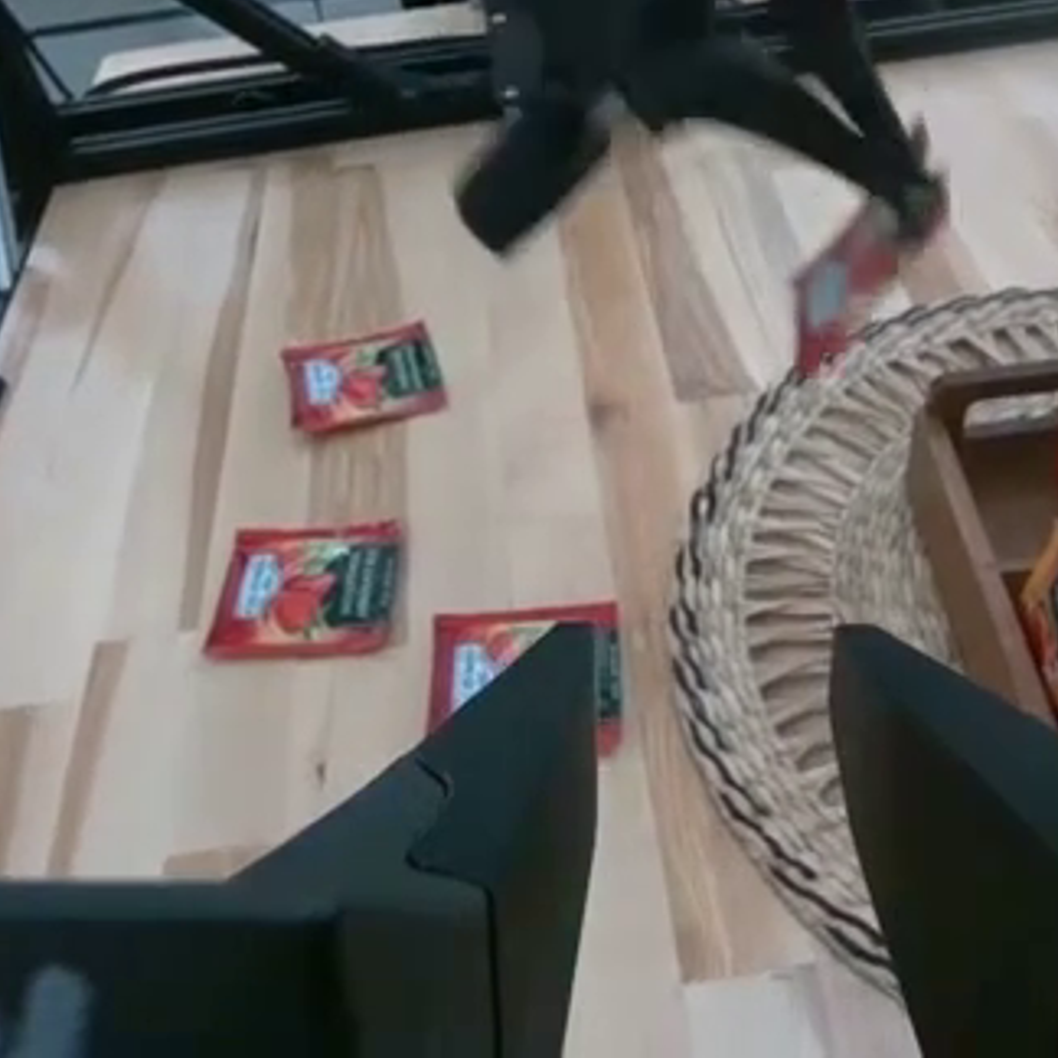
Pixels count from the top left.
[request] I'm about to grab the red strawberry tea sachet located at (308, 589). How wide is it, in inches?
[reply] Looks like 3.0in.
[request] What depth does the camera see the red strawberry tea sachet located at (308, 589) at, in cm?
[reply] Roughly 45.0cm from the viewpoint.
